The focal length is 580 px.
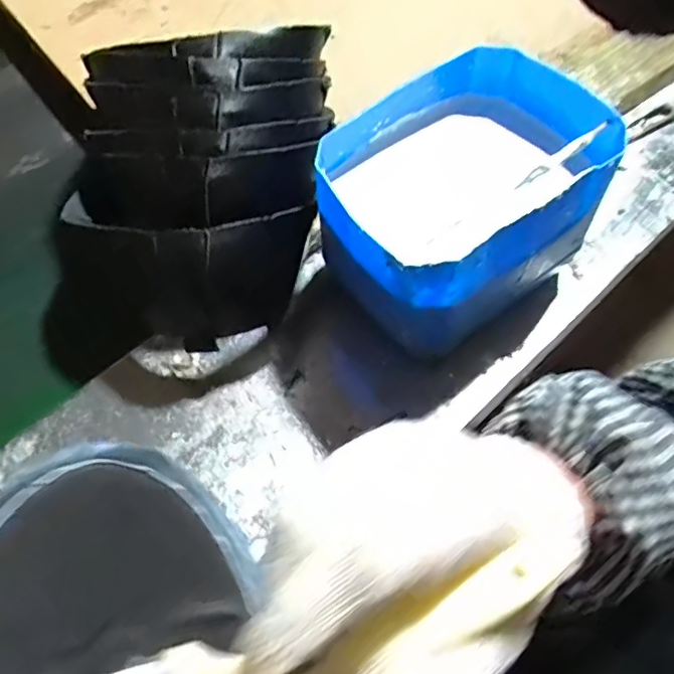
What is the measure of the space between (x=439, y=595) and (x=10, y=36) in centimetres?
74.3

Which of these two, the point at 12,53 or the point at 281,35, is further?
the point at 12,53

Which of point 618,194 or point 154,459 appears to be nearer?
point 154,459

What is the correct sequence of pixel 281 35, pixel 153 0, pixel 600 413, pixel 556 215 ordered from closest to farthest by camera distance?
pixel 600 413
pixel 556 215
pixel 281 35
pixel 153 0

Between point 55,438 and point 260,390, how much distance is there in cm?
15.2

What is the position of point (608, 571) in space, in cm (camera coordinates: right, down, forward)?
(10.7, 9.2, 23.0)

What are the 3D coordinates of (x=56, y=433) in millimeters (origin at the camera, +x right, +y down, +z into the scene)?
(-206, 71, 430)

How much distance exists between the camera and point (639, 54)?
0.553m

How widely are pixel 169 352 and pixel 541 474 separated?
1.023ft

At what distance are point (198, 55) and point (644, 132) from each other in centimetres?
42.1

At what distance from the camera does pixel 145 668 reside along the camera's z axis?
0.169 m

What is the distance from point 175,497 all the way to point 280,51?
1.024 ft

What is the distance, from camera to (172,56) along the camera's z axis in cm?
40.9

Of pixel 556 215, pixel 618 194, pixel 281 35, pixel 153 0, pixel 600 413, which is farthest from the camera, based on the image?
pixel 153 0

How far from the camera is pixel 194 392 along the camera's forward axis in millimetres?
440

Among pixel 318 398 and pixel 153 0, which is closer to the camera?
pixel 318 398

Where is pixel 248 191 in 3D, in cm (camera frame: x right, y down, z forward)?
(-6.0, -9.9, 39.8)

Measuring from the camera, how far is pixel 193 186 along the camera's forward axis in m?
0.389

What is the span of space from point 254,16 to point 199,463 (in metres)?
0.438

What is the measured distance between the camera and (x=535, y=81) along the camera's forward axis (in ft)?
1.380

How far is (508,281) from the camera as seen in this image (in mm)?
404

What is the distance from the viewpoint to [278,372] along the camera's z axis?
0.443 meters

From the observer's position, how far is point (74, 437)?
16.81 inches
